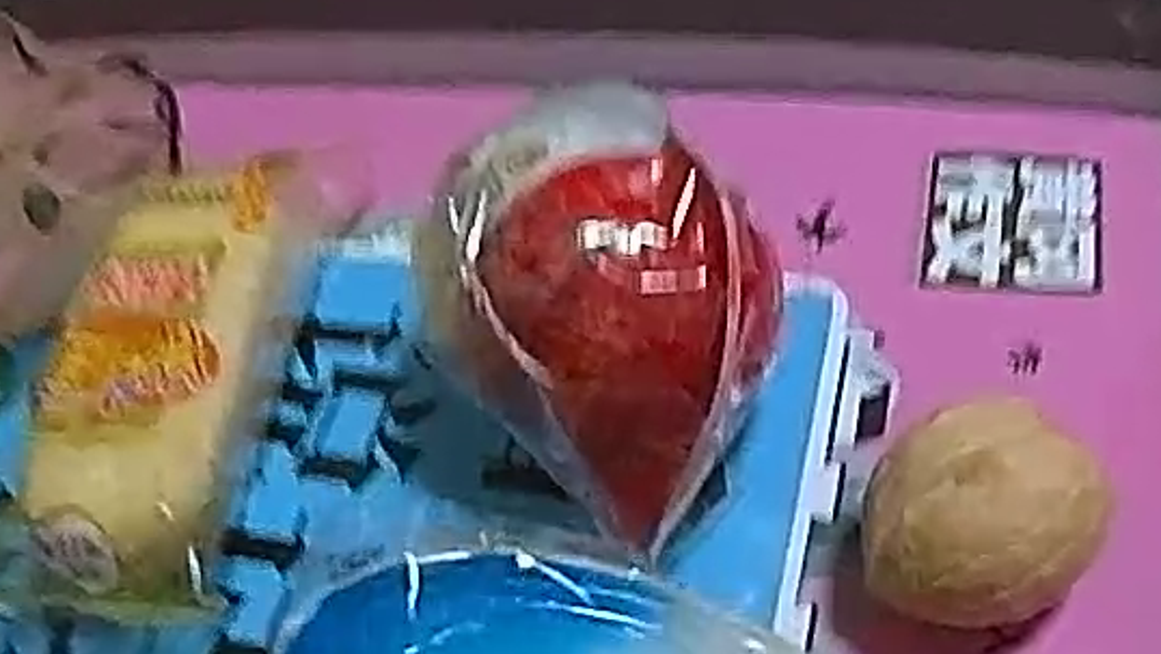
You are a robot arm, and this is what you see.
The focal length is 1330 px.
1. Which way should the walnut slide to get closer to the centre of the photo, right or left? Answer in JSON.
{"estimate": "left"}
2. If the robot grabbed at the view's centre and missed the walnut, on which side of the walnut did that attempt land, left or right? Answer in JSON.
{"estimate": "left"}
